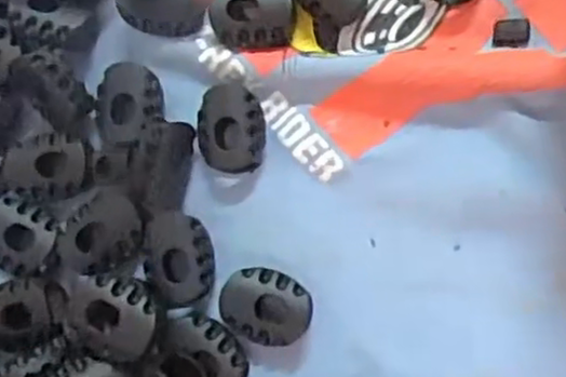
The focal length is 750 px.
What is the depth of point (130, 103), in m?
0.190
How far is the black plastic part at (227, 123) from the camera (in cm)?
19.0
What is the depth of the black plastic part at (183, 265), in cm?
18.3
